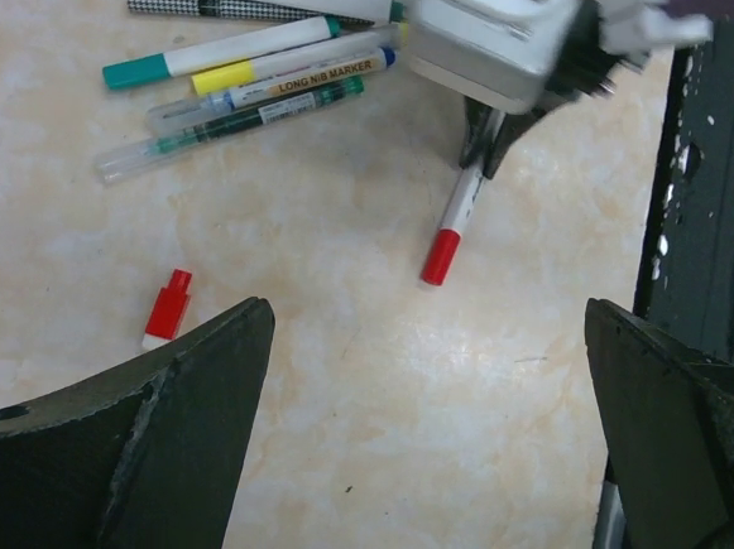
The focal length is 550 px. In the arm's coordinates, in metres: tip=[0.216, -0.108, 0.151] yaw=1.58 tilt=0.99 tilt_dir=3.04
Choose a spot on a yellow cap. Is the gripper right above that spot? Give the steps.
Yellow cap: at (226, 76)
Going straight down, the gripper lands at: (381, 313)
Gap right in the image ≈ -0.083 m
Gap up in the image ≈ 0.122 m
Image right, in the arm's axes = (cos(yaw), sin(yaw)) = (cos(1.58), sin(1.58)) = (-0.009, 1.000)
Image up, in the arm's axes = (-sin(yaw), cos(yaw)) = (-1.000, -0.009)
Move = gap right × image right + gap up × image up = -0.083 × (-0.009, 1.000) + 0.122 × (-1.000, -0.009) = (-0.121, -0.084) m
New position = tip + move = (0.216, -0.108) + (-0.121, -0.084) = (0.095, -0.192) m
Length of the move = √((-0.121)² + (-0.084)²) = 0.147 m
Lined up (within 0.02 m)? 0.147 ≥ 0.02, so no
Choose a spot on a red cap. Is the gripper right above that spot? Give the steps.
Red cap: at (446, 245)
Going straight down, the gripper lands at: (381, 313)
Gap right in the image ≈ 0.034 m
Gap up in the image ≈ 0.037 m
Image right, in the arm's axes = (cos(yaw), sin(yaw)) = (cos(1.58), sin(1.58)) = (-0.009, 1.000)
Image up, in the arm's axes = (-sin(yaw), cos(yaw)) = (-1.000, -0.009)
Move = gap right × image right + gap up × image up = 0.034 × (-0.009, 1.000) + 0.037 × (-1.000, -0.009) = (-0.037, 0.034) m
New position = tip + move = (0.216, -0.108) + (-0.037, 0.034) = (0.179, -0.074) m
Length of the move = √((-0.037)² + 0.034²) = 0.050 m
Lined up (within 0.02 m)? 0.050 ≥ 0.02, so no
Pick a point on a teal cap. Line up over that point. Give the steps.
Teal cap: at (137, 72)
Going straight down, the gripper lands at: (381, 313)
Gap right in the image ≈ -0.125 m
Gap up in the image ≈ 0.119 m
Image right, in the arm's axes = (cos(yaw), sin(yaw)) = (cos(1.58), sin(1.58)) = (-0.009, 1.000)
Image up, in the arm's axes = (-sin(yaw), cos(yaw)) = (-1.000, -0.009)
Move = gap right × image right + gap up × image up = -0.125 × (-0.009, 1.000) + 0.119 × (-1.000, -0.009) = (-0.118, -0.126) m
New position = tip + move = (0.216, -0.108) + (-0.118, -0.126) = (0.098, -0.234) m
Length of the move = √((-0.118)² + (-0.126)²) = 0.173 m
Lined up to begin with (within 0.02 m)? 0.173 ≥ 0.02, so no
